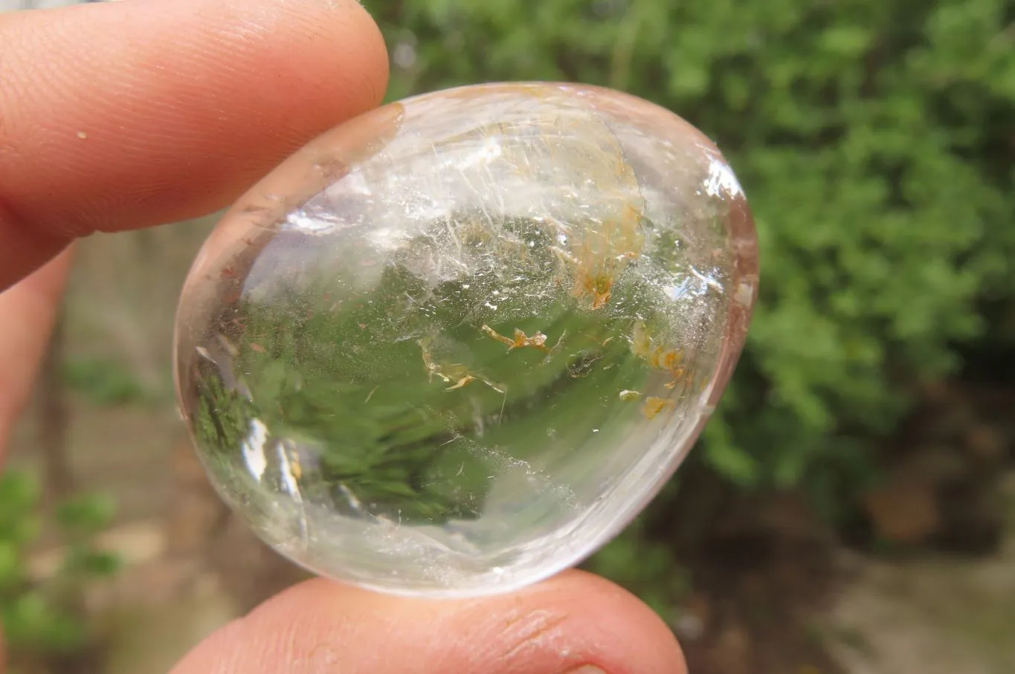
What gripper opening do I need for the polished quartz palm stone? Maybe 3.6 centimeters.
